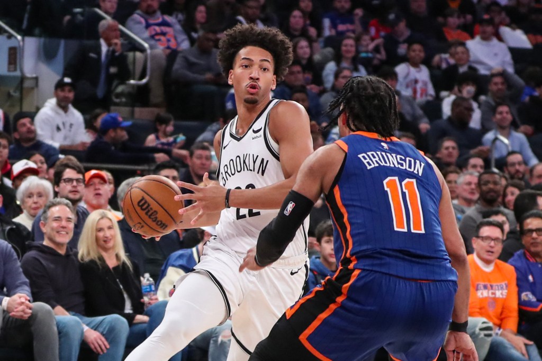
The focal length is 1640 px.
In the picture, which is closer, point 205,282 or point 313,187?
point 313,187

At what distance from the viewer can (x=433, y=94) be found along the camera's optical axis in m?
27.8

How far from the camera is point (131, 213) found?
9.28 metres

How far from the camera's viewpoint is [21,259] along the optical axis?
13914 millimetres

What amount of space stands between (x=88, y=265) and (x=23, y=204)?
6.41 feet

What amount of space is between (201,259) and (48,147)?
33.8ft

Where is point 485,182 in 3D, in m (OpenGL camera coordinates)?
(2.45, -0.03, -18.73)

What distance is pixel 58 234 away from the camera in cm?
1370

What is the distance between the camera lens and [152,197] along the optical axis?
924 cm

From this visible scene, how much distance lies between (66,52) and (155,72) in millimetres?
2053

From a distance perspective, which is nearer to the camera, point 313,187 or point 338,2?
point 313,187

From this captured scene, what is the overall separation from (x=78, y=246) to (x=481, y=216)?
17.4 ft

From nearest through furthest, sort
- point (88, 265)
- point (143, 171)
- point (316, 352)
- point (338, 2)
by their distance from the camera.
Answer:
point (316, 352) → point (88, 265) → point (143, 171) → point (338, 2)

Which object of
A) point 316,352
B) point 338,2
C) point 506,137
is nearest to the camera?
point 316,352

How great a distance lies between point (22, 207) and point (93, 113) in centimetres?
491

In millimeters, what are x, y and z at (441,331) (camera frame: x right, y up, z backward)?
(738, -655, -7105)

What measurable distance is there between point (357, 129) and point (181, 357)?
656 centimetres

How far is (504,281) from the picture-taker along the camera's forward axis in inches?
611

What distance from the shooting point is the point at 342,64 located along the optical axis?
26.1 meters

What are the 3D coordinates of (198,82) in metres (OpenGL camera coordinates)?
(-1.04, 1.41, -23.55)

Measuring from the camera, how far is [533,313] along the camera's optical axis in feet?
50.8

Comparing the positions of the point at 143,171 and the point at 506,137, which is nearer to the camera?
the point at 143,171

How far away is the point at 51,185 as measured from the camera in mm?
15891
